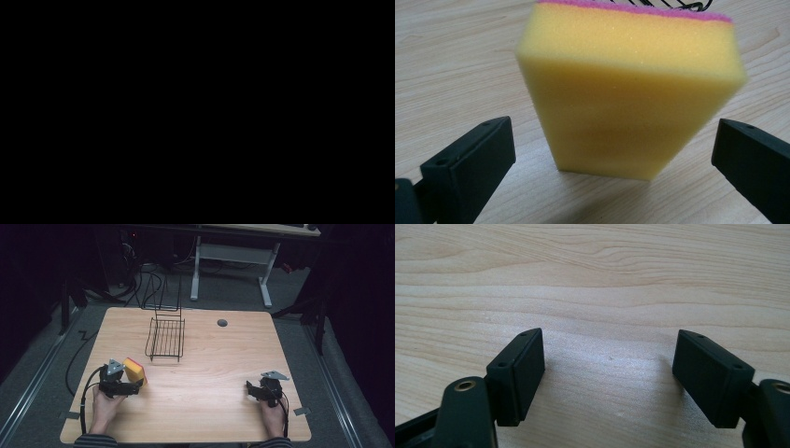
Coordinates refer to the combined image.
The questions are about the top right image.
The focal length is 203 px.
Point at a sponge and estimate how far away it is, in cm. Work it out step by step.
Pixel: (628, 88)
Edge pixels: (525, 80), (726, 102)
Size in pixels = √((726 - 525)² + (102 - 80)²) = 202 px
Real size ≈ 6.6 cm
Depth = focal length × real size / size in pixels = 203 × 6.6 / 202 = 6.6 cm
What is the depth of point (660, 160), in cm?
11.1
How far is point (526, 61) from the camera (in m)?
0.06
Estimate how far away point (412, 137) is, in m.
0.16
